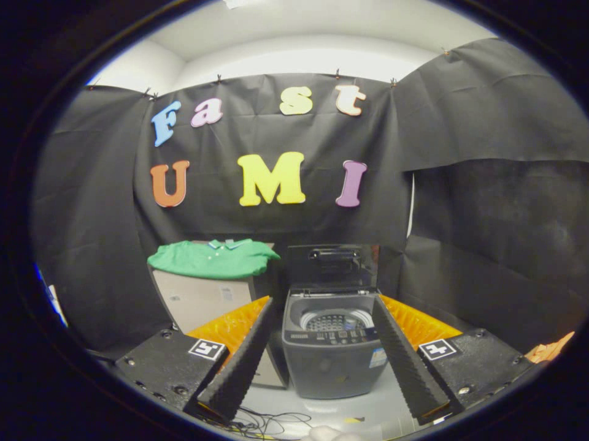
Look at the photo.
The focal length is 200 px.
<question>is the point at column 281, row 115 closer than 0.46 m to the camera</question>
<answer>No.</answer>
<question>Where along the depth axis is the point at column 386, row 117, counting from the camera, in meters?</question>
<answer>Approximately 0.926 m.</answer>
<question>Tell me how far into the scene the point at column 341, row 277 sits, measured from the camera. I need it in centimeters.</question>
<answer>Approximately 71.9 cm.</answer>
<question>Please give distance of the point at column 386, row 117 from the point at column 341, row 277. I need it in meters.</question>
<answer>Approximately 1.040 m.</answer>
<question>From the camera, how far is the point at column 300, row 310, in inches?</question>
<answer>Approximately 26.5 in.</answer>
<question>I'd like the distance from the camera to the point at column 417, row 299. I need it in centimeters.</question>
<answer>Approximately 82.9 cm.</answer>
